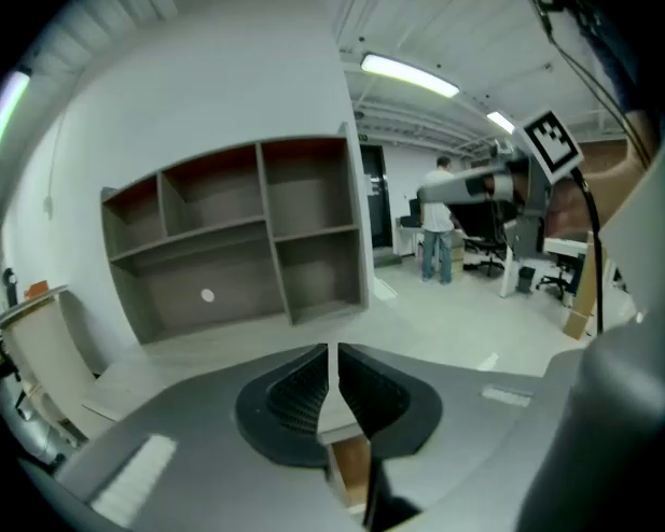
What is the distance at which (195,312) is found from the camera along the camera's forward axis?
1.656 ft

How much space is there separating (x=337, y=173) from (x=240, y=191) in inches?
13.12

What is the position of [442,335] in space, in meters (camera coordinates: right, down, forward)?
(0.947, 0.602, 1.189)

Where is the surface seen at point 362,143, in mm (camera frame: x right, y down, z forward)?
(655, -2624, 2956)

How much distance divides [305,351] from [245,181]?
0.562 m

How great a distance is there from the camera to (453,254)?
228.6cm

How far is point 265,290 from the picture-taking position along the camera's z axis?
1.824 feet

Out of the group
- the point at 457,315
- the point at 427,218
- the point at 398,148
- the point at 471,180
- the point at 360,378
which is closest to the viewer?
the point at 360,378

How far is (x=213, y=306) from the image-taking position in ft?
1.703

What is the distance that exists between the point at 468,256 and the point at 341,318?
3.668 meters

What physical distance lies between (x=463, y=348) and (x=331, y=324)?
1227mm

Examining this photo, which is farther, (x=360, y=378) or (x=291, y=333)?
(x=291, y=333)

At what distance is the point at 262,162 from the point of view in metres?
0.362

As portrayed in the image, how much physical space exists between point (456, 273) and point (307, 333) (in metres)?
2.902

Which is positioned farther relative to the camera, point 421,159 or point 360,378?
point 421,159

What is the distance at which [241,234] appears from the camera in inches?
19.20

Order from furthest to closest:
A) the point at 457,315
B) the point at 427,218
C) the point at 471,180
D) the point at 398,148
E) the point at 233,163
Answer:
the point at 398,148 → the point at 427,218 → the point at 457,315 → the point at 233,163 → the point at 471,180

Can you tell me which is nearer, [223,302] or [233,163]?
[233,163]

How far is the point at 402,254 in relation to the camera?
367.1cm

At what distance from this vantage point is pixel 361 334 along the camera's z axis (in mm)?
403

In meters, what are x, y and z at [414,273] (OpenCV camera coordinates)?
(1.459, 0.128, 2.720)

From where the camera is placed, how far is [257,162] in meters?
0.441

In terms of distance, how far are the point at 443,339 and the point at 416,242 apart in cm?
296.3
